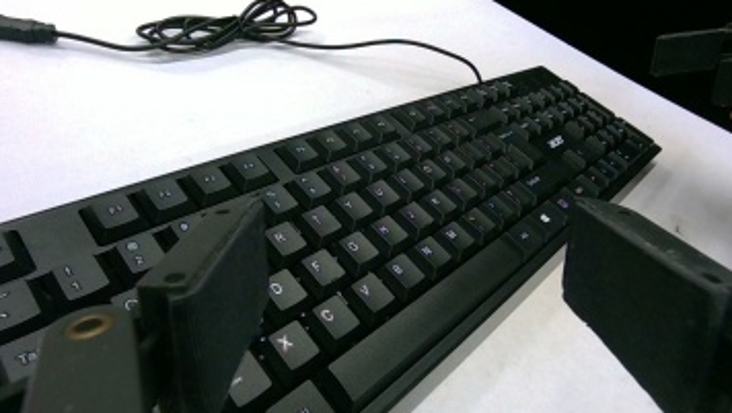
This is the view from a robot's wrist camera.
Estimate the distance that separates the spot at [410, 286] and the spot at [615, 327]. (Unit: mm) Answer in a sentence.
The Euclidean distance from the spot at [410, 286] to the spot at [615, 327] measures 103 millimeters.
Estimate the distance that separates the spot at [367, 231] and the spot at [332, 68]. (Unit: mm) Answer in a sentence.
The Euclidean distance from the spot at [367, 231] to the spot at [332, 68] measures 178 millimeters.
Estimate the distance that separates the spot at [611, 72] and the spot at [202, 136]. (Unit: mm) Answer in a sentence.
The Euclidean distance from the spot at [611, 72] to the spot at [202, 136] measures 477 millimeters.
distance from camera to the spot at [367, 231] (mm)? Answer in a sentence.
The depth of the spot at [367, 231] is 198 millimeters.
Okay, how far behind the spot at [615, 327] does the spot at [410, 286] sit (mm)? Answer in a sentence.
Compared with the spot at [615, 327], the spot at [410, 286] is farther from the lens by 99 millimeters.
Could you estimate how far the spot at [611, 72] is from the camera (mm)? Answer in a sentence.
Looking through the camera, the spot at [611, 72] is about 509 millimeters away.
Could you estimate how far the spot at [332, 68] is from the camera (mm)? Answer in a sentence.
From where the picture was taken, the spot at [332, 68] is about 332 millimeters away.
How far away from the viewer does the spot at [255, 48] sit (mm)? Answer in a sentence.
From the lens, the spot at [255, 48] is about 325 millimeters away.
